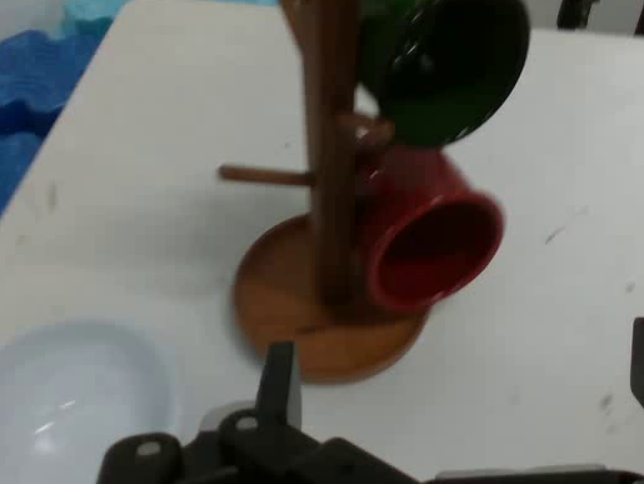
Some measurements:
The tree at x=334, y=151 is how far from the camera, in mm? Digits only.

429

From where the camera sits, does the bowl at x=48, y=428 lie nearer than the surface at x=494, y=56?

nope

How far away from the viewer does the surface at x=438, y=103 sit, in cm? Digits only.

43.1

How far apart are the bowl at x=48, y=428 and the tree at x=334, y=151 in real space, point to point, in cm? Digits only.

26.2

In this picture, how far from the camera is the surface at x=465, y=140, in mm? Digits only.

679

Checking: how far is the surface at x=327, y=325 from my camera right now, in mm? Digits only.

546

